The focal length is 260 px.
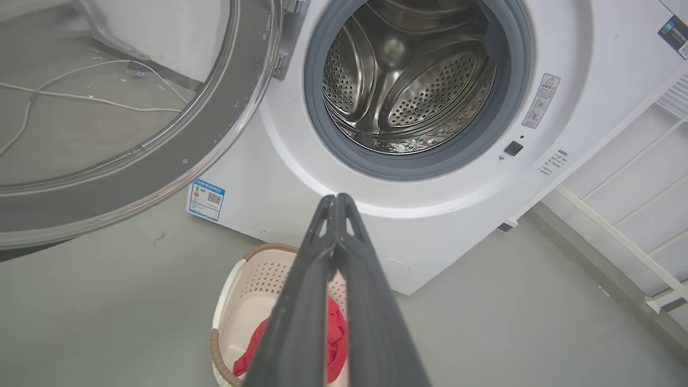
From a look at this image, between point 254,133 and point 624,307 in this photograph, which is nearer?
point 254,133

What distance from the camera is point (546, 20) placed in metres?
0.334

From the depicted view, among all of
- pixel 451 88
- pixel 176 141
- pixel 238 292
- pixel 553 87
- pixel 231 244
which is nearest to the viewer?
pixel 176 141

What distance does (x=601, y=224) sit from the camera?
1481 millimetres

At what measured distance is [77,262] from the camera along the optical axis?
462mm

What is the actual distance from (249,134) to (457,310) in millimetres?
767

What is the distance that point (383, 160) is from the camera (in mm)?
509

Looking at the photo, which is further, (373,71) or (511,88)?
(373,71)

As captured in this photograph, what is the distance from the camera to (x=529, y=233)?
140.2cm

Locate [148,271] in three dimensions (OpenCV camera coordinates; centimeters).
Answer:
(-37.9, 17.0, 50.3)

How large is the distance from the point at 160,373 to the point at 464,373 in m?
0.668

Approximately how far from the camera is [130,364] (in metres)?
0.395

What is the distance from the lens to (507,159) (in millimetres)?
458

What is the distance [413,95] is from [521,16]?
17.64 inches

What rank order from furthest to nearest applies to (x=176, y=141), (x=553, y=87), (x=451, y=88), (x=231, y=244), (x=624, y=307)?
(x=624, y=307), (x=451, y=88), (x=231, y=244), (x=553, y=87), (x=176, y=141)

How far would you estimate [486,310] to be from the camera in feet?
2.752

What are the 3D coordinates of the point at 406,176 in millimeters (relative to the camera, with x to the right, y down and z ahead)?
(123, -17, 501)

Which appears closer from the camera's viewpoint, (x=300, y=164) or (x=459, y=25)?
(x=300, y=164)

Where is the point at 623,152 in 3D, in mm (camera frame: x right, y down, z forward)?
(1532, -175, 1353)

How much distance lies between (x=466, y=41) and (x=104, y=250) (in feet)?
3.096

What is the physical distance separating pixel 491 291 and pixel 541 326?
21.0cm

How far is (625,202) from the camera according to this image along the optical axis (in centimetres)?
138.6

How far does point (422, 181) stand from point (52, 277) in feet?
2.241
